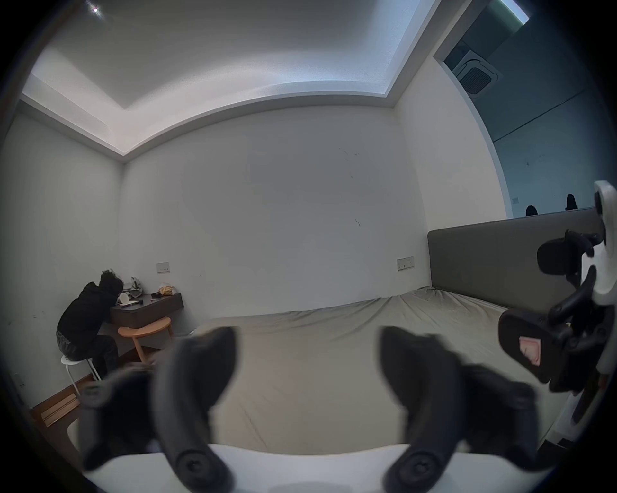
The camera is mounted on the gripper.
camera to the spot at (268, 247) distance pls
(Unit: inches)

54.8 in

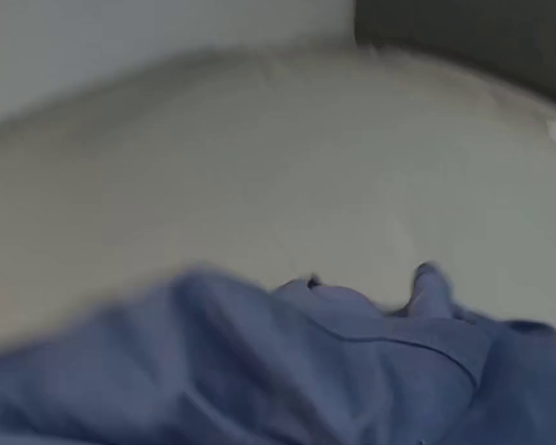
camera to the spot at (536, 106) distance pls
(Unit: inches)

24.5 in

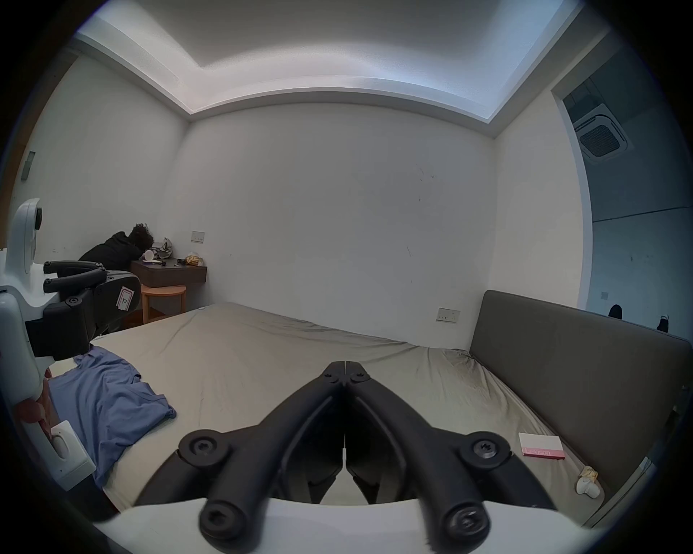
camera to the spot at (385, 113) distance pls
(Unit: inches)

52.1 in

